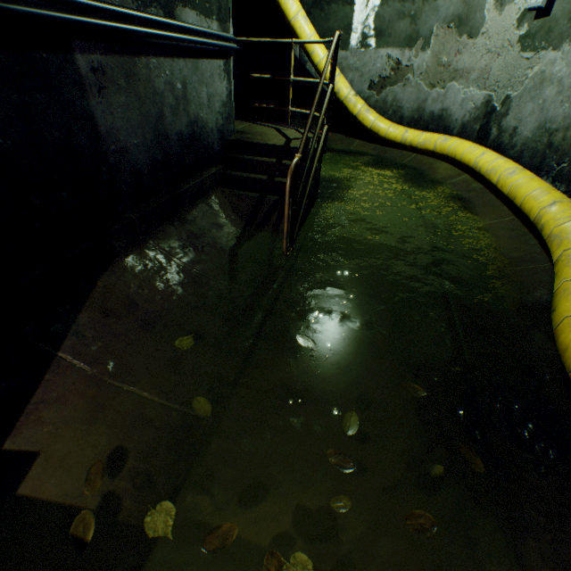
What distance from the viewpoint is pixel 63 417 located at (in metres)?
1.63

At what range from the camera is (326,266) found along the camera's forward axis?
344 cm

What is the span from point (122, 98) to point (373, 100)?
691 cm

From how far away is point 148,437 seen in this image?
1.65m

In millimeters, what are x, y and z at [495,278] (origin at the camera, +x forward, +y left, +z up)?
(3098, -2280, 73)

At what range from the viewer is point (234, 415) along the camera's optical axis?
6.32ft

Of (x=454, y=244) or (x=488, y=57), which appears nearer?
(x=454, y=244)

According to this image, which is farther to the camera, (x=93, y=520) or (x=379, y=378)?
(x=379, y=378)

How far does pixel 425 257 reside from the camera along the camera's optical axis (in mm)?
3730

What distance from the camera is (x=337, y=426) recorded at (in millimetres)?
1898

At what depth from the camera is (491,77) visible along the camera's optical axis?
528 centimetres

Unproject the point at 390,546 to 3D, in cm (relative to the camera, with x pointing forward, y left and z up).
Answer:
(143, -53, -131)

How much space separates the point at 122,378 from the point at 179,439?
58 cm

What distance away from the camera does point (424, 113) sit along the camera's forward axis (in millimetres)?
6668

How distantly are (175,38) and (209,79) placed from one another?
894mm

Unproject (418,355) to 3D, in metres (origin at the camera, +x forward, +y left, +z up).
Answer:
(2.42, -1.13, -0.59)

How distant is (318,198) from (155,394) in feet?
13.2

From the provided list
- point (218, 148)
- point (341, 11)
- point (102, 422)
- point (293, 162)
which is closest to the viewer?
point (102, 422)

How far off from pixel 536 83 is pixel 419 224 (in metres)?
2.82

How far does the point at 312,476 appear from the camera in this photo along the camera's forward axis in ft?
5.44

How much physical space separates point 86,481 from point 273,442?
98cm

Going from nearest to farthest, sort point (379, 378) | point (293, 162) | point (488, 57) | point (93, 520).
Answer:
1. point (93, 520)
2. point (379, 378)
3. point (293, 162)
4. point (488, 57)

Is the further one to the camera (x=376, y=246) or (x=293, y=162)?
(x=376, y=246)
